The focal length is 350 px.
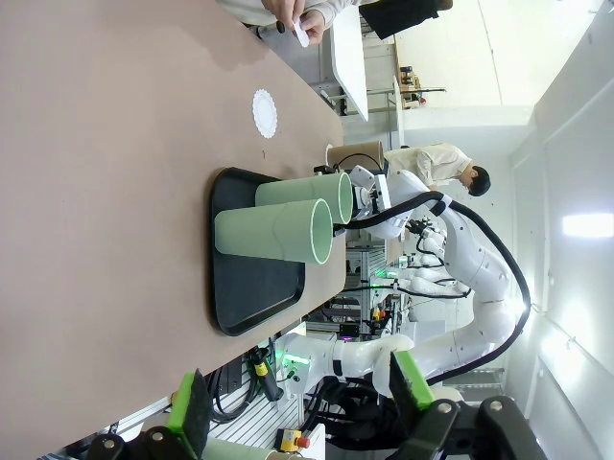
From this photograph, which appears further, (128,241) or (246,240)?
(246,240)

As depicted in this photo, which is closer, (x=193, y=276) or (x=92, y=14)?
(x=92, y=14)

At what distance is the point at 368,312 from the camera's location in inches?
81.04

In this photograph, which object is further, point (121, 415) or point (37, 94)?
point (121, 415)

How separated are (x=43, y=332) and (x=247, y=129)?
45.3cm

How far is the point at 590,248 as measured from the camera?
2.091 metres

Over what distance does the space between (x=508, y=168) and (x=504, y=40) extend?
4.834ft

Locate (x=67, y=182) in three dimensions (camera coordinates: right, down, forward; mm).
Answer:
(-216, -51, 269)

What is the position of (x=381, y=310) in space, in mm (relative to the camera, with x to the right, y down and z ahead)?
(543, 493, 2270)

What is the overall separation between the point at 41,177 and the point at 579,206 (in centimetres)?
325.3

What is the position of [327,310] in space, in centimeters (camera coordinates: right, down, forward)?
(18.4, 50.3, 235.3)

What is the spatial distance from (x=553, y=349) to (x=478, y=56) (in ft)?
10.093

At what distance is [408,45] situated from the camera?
3.296m

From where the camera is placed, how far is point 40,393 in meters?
0.231

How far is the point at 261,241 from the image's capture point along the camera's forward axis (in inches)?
17.94

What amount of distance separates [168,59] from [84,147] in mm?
173

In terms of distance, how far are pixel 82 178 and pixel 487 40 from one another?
13.433 feet

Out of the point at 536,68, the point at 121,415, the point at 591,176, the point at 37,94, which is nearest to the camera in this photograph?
the point at 37,94

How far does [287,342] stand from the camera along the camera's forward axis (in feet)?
3.290

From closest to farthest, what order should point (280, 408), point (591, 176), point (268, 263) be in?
point (268, 263)
point (280, 408)
point (591, 176)

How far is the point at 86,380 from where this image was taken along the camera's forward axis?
0.285 meters

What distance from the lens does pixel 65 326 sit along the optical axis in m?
0.268

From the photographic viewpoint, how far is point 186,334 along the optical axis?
0.443 metres
